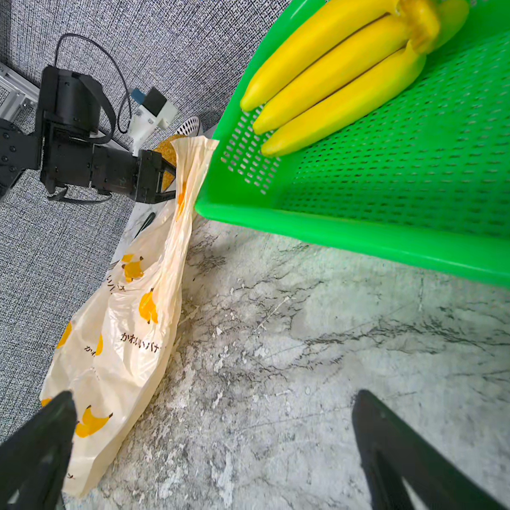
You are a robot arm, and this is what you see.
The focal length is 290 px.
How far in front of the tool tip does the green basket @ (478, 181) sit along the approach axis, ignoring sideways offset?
13 centimetres
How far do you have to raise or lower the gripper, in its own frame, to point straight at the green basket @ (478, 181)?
Up 4 centimetres
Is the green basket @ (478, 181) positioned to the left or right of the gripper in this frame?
Right
